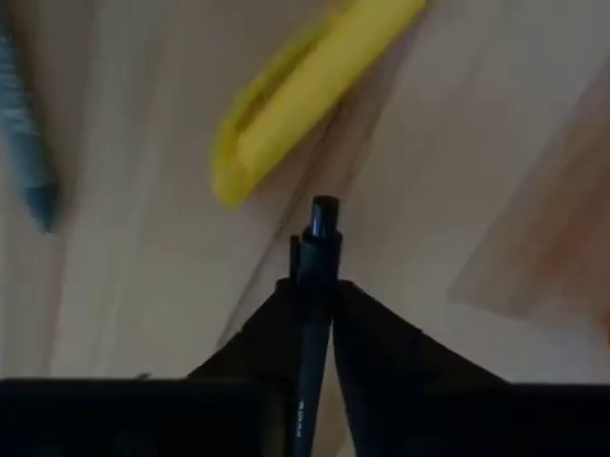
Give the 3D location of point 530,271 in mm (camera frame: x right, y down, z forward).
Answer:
(68, 13, 126)

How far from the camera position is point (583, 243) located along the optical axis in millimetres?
122

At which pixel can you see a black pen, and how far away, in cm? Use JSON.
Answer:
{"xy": [315, 311], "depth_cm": 10.0}

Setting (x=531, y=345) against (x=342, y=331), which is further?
(x=531, y=345)

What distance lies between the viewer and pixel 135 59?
3.60 inches

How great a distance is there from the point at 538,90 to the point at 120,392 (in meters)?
0.107

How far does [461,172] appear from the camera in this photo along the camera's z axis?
109 millimetres

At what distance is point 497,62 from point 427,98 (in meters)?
0.017

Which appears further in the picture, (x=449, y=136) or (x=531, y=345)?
(x=531, y=345)

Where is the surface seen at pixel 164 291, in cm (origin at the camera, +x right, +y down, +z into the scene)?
(-4.3, 1.9, 12.4)

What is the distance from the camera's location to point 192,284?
0.123 m

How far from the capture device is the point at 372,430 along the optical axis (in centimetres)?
7.3

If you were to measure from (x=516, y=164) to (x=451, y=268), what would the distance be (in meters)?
0.034

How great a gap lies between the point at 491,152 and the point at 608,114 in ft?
0.093

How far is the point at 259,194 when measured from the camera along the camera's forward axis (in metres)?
0.109

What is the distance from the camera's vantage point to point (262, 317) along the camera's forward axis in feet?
0.265

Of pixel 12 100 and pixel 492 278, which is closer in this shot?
pixel 12 100

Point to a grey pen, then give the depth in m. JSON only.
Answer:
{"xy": [10, 107], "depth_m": 0.092}

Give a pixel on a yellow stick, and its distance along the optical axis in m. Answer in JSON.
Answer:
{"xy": [303, 89], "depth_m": 0.088}

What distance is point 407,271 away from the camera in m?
0.124
